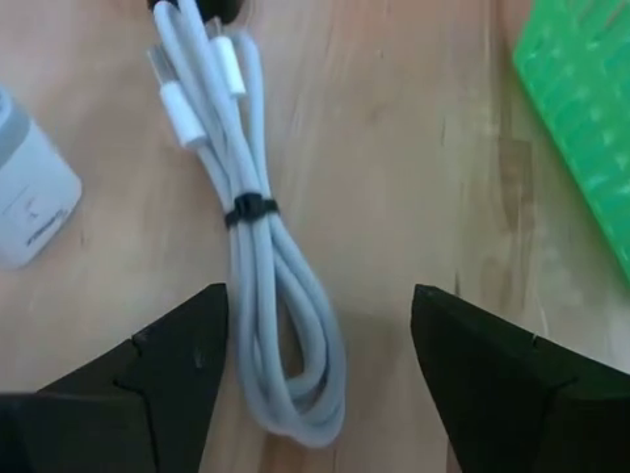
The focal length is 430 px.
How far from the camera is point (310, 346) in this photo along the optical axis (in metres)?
0.098

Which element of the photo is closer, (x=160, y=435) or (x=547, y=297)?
(x=160, y=435)

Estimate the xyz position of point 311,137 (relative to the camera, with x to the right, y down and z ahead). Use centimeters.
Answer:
(-0.1, -2.8, 12.2)

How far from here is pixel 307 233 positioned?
0.369 ft

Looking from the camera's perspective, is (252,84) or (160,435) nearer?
(160,435)

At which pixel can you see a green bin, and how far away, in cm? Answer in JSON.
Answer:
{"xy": [629, 145], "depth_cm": 10.9}

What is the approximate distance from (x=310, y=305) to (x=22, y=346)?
6.8 cm

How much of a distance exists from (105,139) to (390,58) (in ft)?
0.294

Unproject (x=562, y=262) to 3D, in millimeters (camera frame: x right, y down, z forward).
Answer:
(67, 7, 120)

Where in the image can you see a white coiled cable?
(268, 289)

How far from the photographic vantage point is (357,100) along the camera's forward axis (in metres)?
0.129

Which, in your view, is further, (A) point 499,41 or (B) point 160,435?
(A) point 499,41

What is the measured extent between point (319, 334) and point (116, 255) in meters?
0.054

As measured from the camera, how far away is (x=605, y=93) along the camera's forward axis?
0.110m

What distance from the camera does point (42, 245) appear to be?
102 millimetres

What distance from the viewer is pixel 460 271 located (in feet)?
0.377

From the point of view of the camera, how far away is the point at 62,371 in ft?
0.308

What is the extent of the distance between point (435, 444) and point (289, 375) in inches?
1.46

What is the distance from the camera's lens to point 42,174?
0.308 ft
